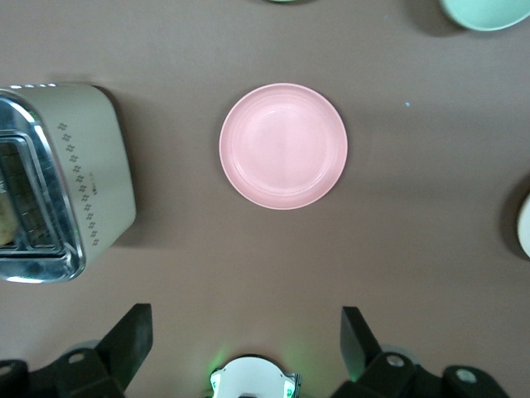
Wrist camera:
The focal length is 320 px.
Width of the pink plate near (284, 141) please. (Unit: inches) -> Probably around 7.9 inches.
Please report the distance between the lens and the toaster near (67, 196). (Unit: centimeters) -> I'd say 38.9 centimeters.
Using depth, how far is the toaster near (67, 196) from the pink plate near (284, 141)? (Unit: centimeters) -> Roughly 31.3 centimeters.
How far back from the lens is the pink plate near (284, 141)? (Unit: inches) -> I'd say 20.3 inches.
